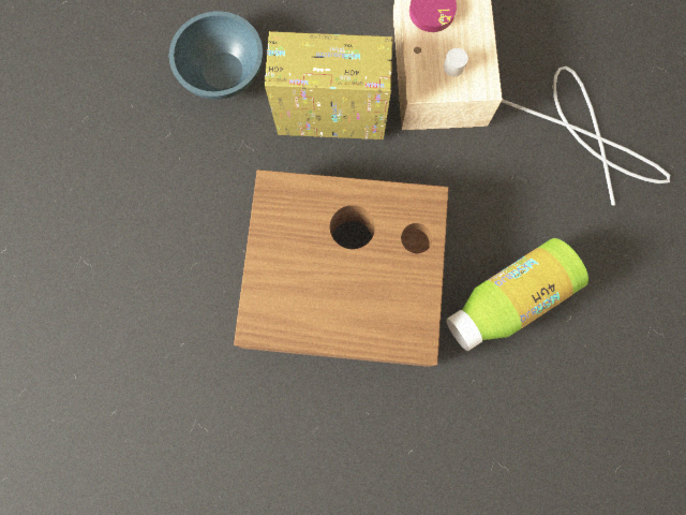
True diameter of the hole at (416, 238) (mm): 25
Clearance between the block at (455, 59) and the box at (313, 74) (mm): 13
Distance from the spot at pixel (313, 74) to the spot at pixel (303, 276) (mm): 152
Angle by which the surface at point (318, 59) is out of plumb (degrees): 90
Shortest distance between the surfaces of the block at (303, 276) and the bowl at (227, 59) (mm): 79
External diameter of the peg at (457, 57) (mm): 17
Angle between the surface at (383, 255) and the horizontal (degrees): 0
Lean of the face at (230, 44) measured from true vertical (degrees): 44
